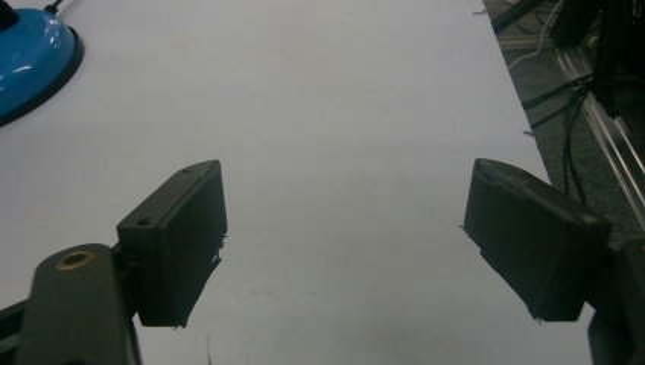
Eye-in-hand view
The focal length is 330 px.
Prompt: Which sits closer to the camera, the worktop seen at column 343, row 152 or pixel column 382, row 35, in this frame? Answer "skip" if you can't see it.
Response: Of the worktop seen at column 343, row 152 and pixel column 382, row 35, the camera is closer to the worktop seen at column 343, row 152.

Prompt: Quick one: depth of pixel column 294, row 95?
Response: The camera sees pixel column 294, row 95 at a depth of 0.229 m.

